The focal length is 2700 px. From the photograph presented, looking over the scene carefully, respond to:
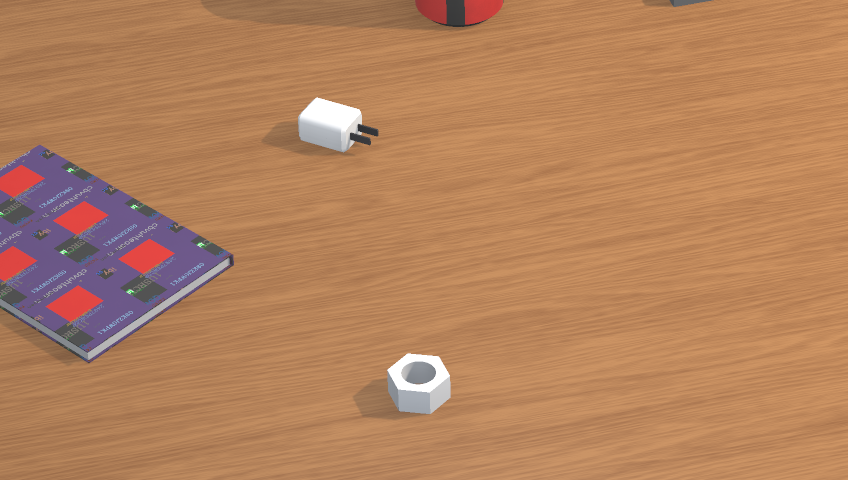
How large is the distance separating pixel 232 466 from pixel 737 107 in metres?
0.557

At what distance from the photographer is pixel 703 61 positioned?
220.4 cm

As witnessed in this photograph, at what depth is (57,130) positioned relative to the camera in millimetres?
2151

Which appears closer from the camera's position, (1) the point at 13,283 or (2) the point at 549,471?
(2) the point at 549,471

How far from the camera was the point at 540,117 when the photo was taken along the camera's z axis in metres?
2.148

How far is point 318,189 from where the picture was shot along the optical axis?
2081 millimetres

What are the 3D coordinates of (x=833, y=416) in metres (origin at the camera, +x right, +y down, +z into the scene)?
(0.282, 0.122, 1.864)

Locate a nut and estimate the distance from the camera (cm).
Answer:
(415, 392), 186.5 cm

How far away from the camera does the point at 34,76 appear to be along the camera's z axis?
7.254ft

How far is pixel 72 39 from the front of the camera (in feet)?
7.389

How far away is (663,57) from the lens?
2.210m

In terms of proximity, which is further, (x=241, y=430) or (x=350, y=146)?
(x=350, y=146)

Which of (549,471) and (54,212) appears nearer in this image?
(549,471)

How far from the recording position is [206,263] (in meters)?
1.996

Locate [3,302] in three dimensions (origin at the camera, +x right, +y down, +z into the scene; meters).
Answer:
(-0.307, 0.046, 1.974)

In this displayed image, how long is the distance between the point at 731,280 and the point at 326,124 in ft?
1.140

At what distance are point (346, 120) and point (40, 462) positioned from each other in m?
0.411

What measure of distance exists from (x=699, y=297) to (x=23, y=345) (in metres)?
0.491
